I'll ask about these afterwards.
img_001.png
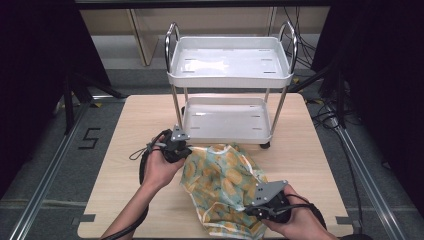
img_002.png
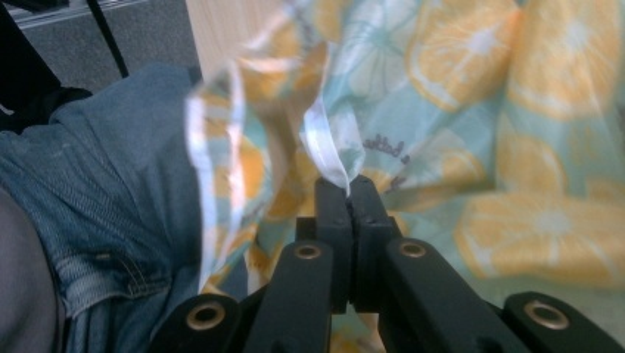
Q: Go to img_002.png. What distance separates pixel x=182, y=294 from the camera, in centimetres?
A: 25.9 centimetres
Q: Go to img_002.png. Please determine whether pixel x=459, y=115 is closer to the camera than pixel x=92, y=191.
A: yes
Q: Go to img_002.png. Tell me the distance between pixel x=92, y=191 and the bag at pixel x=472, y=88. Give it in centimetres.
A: 28.0 centimetres
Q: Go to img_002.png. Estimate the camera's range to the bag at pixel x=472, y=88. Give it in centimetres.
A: 15.9 centimetres
